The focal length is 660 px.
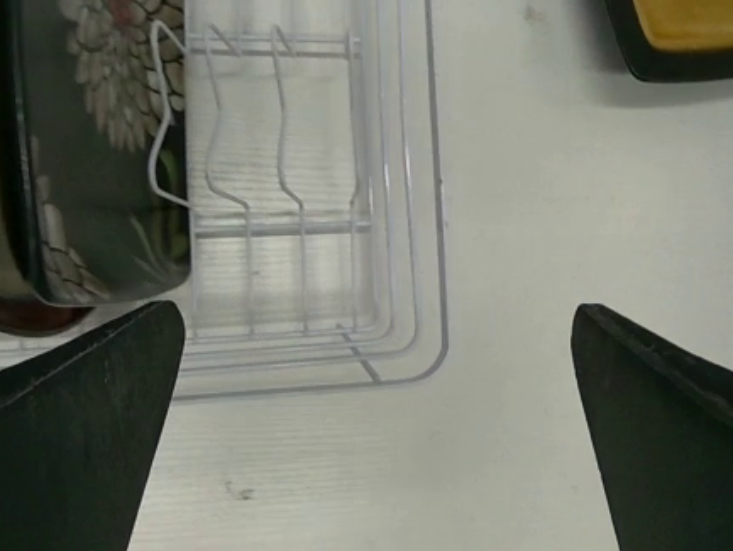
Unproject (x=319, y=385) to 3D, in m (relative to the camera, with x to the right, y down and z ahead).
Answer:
(-0.028, 0.066, 0.408)

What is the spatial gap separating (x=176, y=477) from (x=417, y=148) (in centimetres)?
24.4

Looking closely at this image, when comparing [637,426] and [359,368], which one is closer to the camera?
[637,426]

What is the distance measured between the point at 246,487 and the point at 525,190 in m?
0.254

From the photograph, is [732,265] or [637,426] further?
[732,265]

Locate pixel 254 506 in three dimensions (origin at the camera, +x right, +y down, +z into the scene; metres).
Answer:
(-0.065, 0.135, 0.401)

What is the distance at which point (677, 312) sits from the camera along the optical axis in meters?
0.452

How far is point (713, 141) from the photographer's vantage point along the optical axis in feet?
1.501

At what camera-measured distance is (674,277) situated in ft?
1.481

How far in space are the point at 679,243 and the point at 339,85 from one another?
0.259 meters

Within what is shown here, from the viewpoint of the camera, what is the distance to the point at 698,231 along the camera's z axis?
0.455 metres

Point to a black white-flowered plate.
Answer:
(95, 60)

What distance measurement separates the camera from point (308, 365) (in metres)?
0.407

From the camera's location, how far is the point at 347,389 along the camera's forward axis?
41.1cm

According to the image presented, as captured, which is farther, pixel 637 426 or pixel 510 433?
pixel 510 433

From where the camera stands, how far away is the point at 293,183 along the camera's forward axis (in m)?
0.405

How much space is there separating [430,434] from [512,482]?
0.064m

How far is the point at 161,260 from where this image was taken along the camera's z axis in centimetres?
33.2
